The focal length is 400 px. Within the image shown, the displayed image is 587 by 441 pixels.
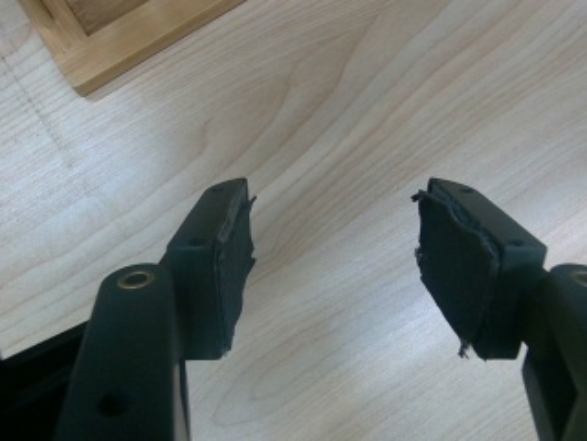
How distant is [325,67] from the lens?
212mm

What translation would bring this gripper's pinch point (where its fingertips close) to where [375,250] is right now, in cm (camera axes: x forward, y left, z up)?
(9.1, -2.7, -0.9)

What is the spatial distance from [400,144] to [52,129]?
0.594 feet

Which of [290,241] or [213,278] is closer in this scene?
[213,278]

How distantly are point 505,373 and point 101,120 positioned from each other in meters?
0.244

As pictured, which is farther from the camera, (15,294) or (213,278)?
(15,294)

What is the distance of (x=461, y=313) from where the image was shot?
0.090 m

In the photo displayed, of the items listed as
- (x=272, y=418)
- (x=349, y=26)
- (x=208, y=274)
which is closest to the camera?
(x=208, y=274)

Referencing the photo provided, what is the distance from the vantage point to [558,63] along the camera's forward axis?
214 millimetres

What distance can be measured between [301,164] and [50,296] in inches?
5.56

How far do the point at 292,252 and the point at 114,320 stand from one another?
0.139 meters

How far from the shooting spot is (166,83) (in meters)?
0.210

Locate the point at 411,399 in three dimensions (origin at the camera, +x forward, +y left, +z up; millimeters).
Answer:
(196, -59, -89)

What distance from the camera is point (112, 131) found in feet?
0.681

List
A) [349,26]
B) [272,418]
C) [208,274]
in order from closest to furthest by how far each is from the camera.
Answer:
[208,274]
[272,418]
[349,26]

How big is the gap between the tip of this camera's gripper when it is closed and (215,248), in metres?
0.043

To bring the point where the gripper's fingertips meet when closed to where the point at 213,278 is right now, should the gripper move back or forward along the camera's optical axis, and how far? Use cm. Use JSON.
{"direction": "back", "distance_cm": 3.1}

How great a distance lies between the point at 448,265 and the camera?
0.096 m

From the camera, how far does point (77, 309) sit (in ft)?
0.652

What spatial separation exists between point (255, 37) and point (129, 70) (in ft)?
0.226

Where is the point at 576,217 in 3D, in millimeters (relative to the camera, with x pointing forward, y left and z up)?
(205, -152, 1)

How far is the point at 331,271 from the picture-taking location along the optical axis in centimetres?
20.1

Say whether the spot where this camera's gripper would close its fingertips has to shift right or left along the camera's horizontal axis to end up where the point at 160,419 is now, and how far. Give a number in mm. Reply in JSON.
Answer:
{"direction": "left", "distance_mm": 31}

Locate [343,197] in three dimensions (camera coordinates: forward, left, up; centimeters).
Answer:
(20.5, -2.6, 1.2)

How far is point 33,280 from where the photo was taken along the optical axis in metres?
0.200

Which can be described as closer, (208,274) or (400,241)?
(208,274)

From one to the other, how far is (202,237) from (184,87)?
151 millimetres
